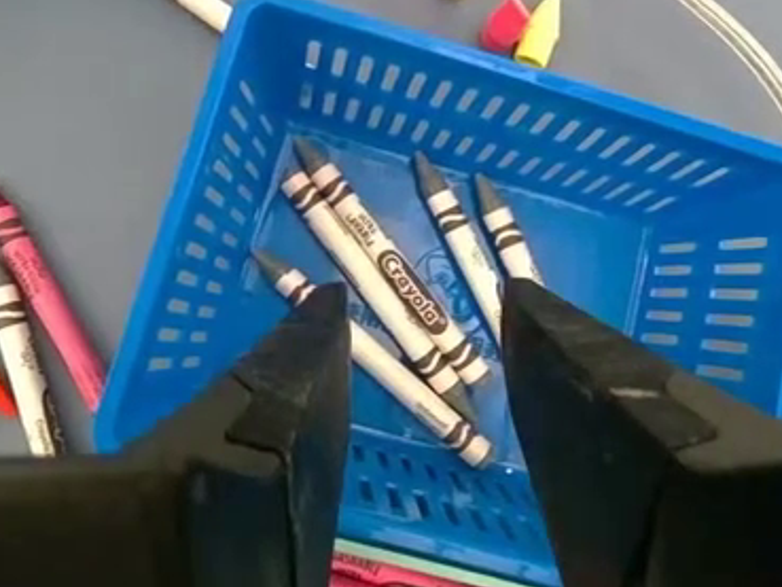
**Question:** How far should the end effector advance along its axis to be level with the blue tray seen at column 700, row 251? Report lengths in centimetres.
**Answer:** 8.6 centimeters

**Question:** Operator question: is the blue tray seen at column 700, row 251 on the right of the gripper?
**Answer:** yes

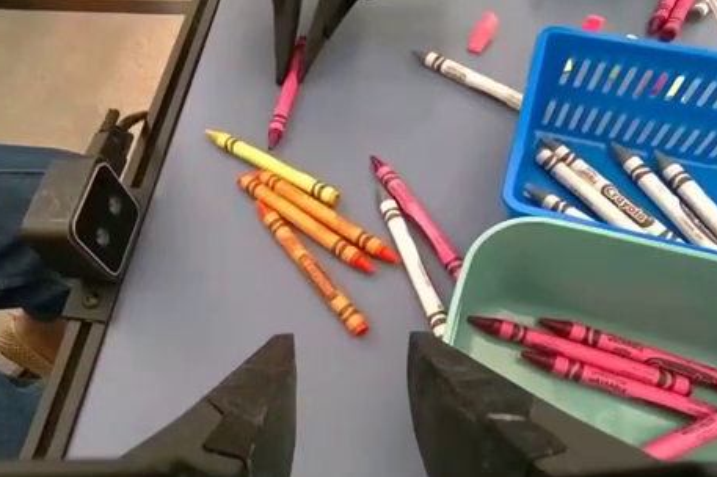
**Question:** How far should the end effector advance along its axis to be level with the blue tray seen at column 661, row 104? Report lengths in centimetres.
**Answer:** 17.1 centimeters

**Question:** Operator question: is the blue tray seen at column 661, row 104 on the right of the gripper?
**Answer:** yes

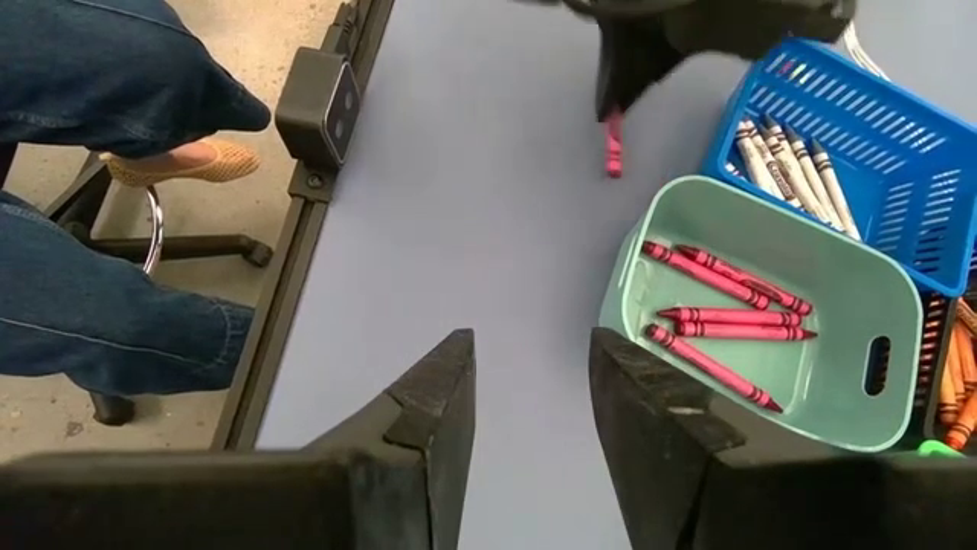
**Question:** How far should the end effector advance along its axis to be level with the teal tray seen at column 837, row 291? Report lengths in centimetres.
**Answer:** 17.5 centimeters

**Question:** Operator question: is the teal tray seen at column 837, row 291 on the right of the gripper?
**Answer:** yes

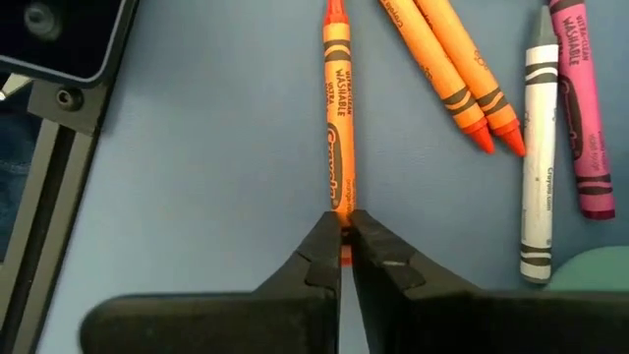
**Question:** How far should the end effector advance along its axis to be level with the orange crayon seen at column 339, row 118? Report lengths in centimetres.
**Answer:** 0.6 centimeters

